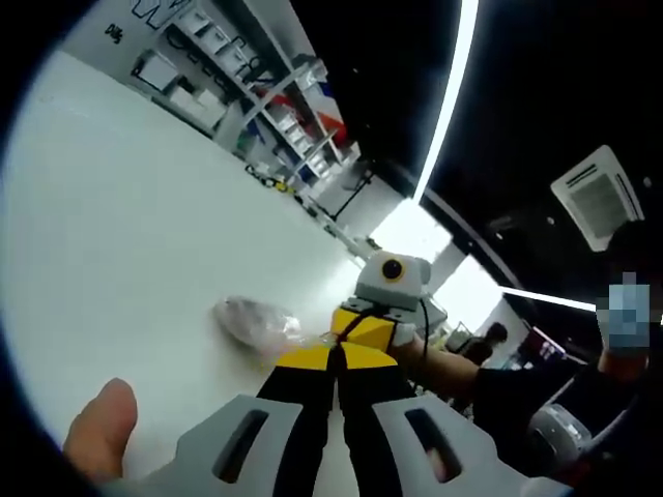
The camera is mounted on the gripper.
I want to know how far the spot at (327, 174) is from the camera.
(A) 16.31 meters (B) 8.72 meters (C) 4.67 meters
C
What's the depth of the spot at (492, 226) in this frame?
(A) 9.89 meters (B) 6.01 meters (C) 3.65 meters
C
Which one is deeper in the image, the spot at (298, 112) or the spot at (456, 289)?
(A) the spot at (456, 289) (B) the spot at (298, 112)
A
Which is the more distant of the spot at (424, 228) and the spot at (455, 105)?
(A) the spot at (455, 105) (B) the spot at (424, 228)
B
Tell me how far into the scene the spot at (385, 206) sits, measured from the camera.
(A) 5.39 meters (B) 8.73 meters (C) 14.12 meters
A
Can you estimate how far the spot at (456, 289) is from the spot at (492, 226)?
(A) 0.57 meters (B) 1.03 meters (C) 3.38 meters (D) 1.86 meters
D
